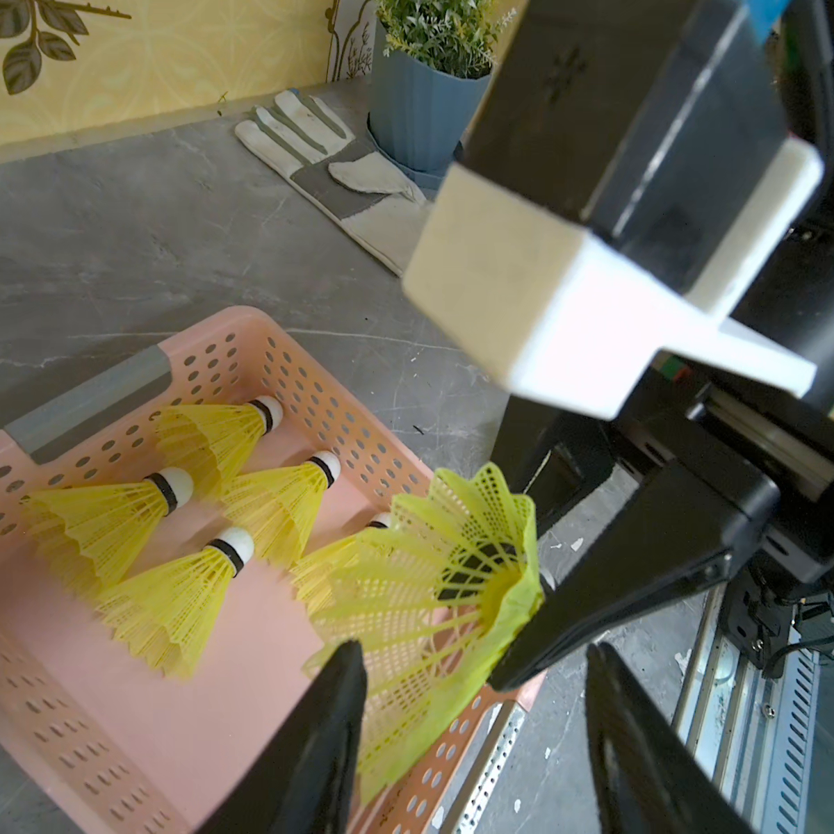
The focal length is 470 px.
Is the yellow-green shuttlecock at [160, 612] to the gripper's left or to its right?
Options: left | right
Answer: left
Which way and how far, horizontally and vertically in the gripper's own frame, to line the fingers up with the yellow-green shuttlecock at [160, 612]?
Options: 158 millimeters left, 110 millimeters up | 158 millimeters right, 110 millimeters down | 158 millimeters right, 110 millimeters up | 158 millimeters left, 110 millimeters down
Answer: 158 millimeters left, 110 millimeters down
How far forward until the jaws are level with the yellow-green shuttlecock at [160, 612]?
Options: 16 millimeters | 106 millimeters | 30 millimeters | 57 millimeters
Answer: 106 millimeters
